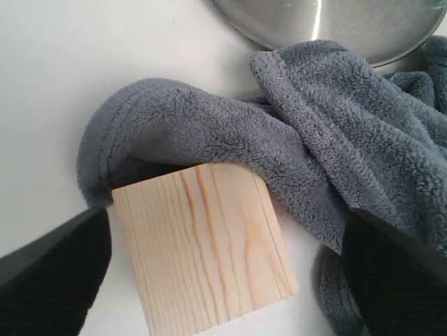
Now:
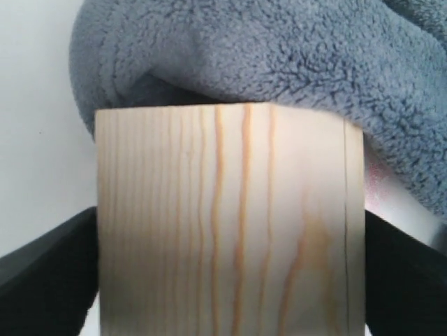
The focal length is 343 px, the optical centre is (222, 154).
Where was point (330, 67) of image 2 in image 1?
[236, 142]
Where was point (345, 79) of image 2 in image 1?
[244, 148]
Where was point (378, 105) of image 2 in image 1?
[261, 160]
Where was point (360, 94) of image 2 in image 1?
[252, 155]
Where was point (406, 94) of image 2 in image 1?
[276, 155]
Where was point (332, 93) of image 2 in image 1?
[238, 155]
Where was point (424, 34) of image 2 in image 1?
[286, 126]
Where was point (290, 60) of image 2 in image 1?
[216, 139]
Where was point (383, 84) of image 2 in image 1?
[263, 150]
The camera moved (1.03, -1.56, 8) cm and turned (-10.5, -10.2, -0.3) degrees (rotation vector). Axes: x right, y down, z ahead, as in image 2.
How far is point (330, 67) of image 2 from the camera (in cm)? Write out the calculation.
In image 1: (236, 142)
Lens distortion: small
Without the rotation = (236, 142) rotated by (10.5, 10.2, 0.3) degrees = (300, 77)
Shift in x = 300 - 330 = -30 px
Pixels from centre = 300 - 222 = 78 px
Depth = (focal length * move right - pixels from centre * move ahead) / shift = (343 * 1.03 - 78 * 8) / (-30) = (353.29 - 624) / (-30) = -270.71 / (-30) = 9.0 cm
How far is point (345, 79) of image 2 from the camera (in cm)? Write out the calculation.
In image 1: (244, 148)
Lens distortion: small
Without the rotation = (244, 148) rotated by (10.5, 10.2, 0.3) degrees = (308, 83)
Shift in x = 308 - 345 = -37 px
Pixels from centre = 308 - 222 = 86 px
Depth = (focal length * move right - pixels from centre * move ahead) / shift = (343 * 1.03 - 86 * 8) / (-37) = (353.29 - 688) / (-37) = -334.71 / (-37) = 9.0 cm
